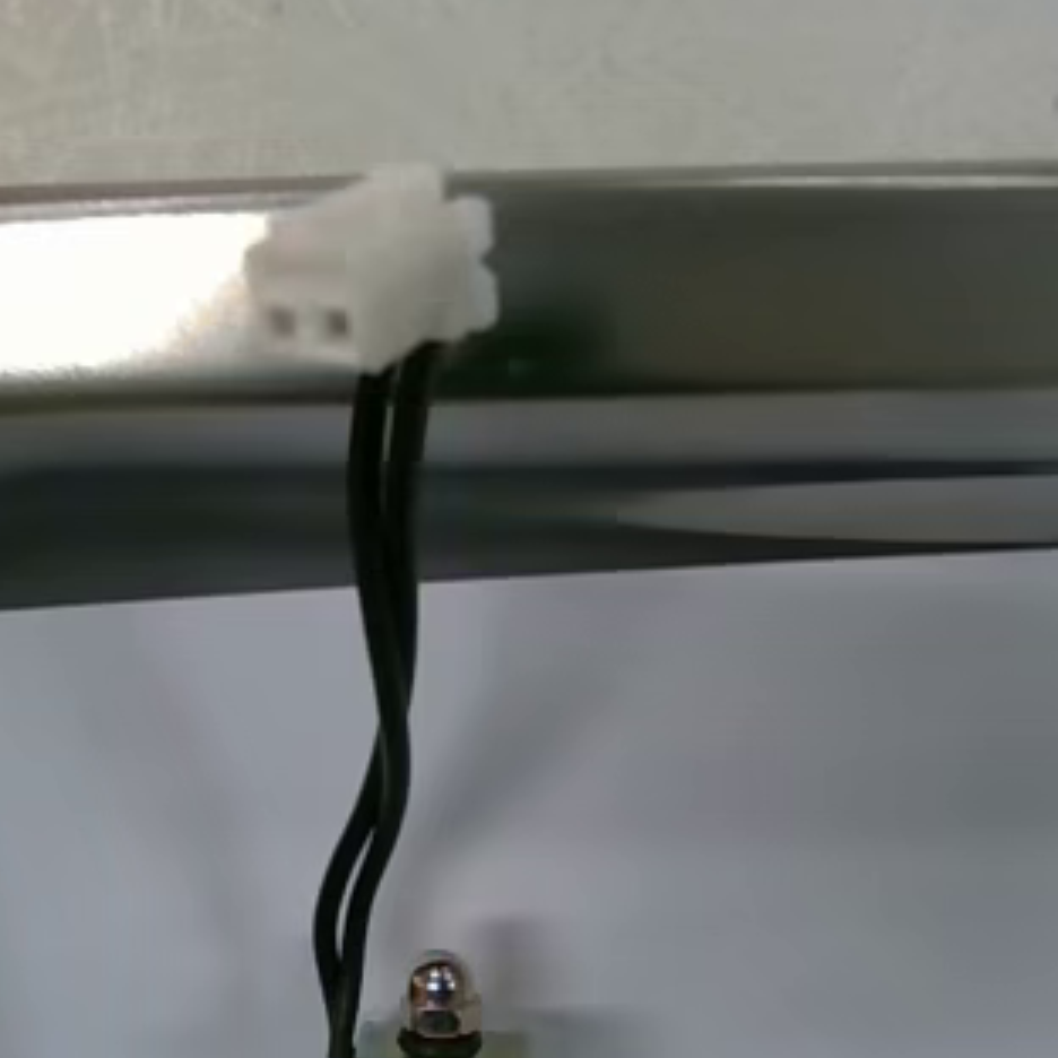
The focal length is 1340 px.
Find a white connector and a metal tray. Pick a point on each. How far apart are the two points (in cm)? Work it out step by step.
White connector: pixel (381, 272), depth ~ 7.0 cm
Metal tray: pixel (761, 239), depth ~ 7.0 cm
Offset in the image plane ~ 2.0 cm
Depth offset = 7.0 - 7.0 = 0.0 cm
Total distance = sqrt(offset in the image plane**2 + depth offset**2) = sqrt(2.0**2 + 0.0**2) = 2.0 cm
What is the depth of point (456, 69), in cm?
9.8
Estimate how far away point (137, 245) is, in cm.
7.0
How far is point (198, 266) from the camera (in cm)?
7.1
